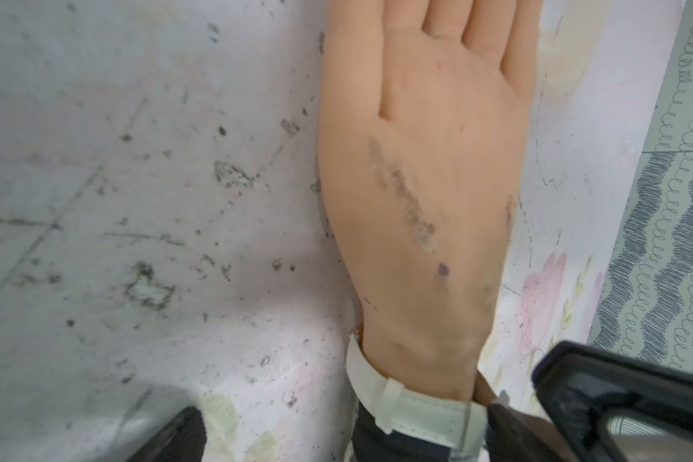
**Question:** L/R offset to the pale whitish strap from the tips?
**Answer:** Right 3.6 cm

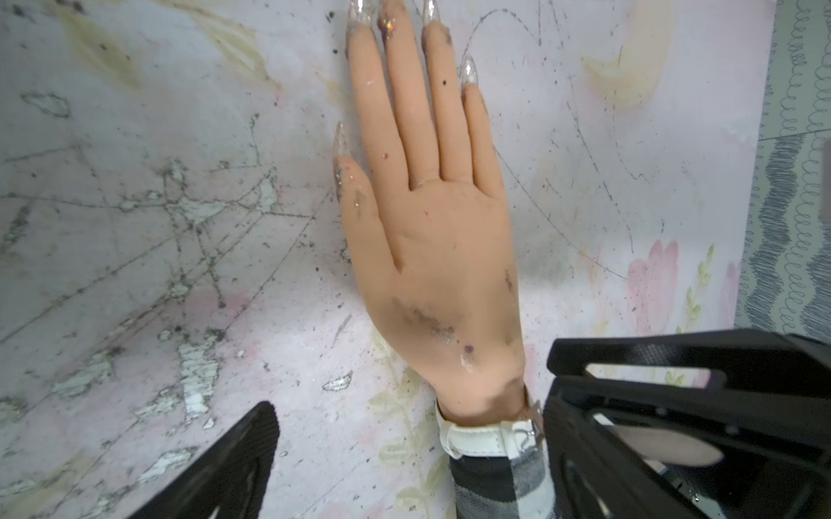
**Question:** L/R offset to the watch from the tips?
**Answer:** Right 4.6 cm

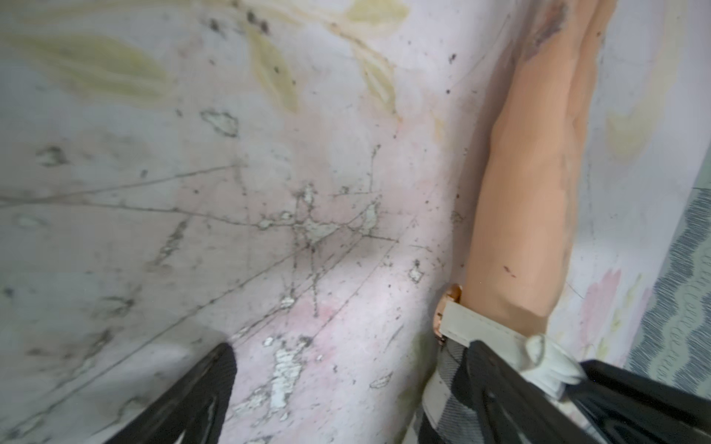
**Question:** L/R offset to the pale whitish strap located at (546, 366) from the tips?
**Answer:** Right 7.9 cm

